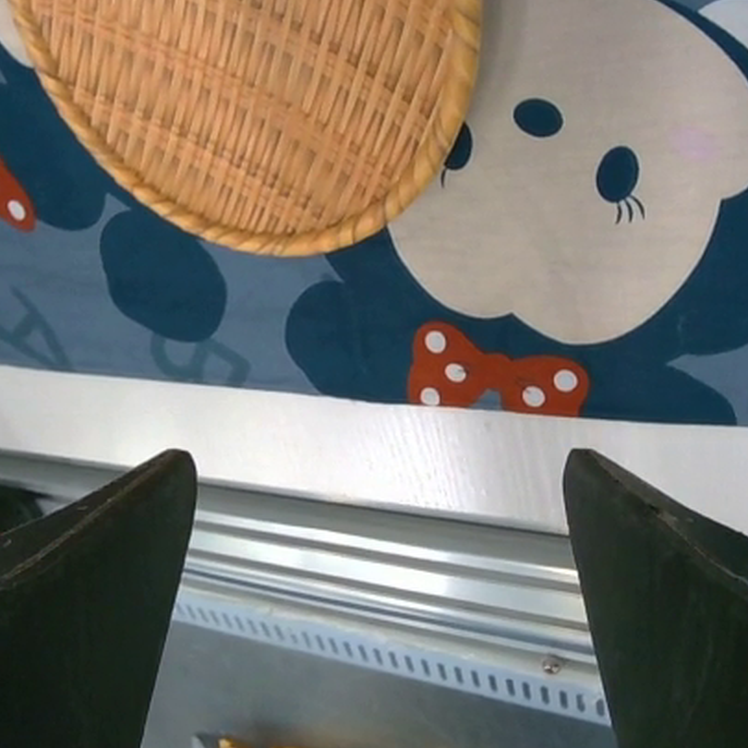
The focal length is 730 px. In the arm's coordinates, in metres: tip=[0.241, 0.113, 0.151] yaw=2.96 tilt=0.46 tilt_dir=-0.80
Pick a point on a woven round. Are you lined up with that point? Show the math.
Woven round: pixel (266, 69)
Going straight down, the gripper lands at: (529, 206)
Gap right in the picture ≈ -0.098 m
Gap up in the picture ≈ 0.039 m
Picture right, in the arm's axes = (cos(yaw), sin(yaw)) = (cos(2.96), sin(2.96)) = (-0.984, 0.181)
Picture up, in the arm's axes = (-sin(yaw), cos(yaw)) = (-0.181, -0.984)
Move = gap right · picture right + gap up · picture up = -0.098 · (-0.984, 0.181) + 0.039 · (-0.181, -0.984) = (0.089, -0.056) m
Goal = tip + move = (0.241, 0.113) + (0.089, -0.056) = (0.330, 0.057) m
Length of the move = √(0.089² + (-0.056)²) = 0.105 m
Lined up (within 0.02 m)? 0.105 ≥ 0.02, so no
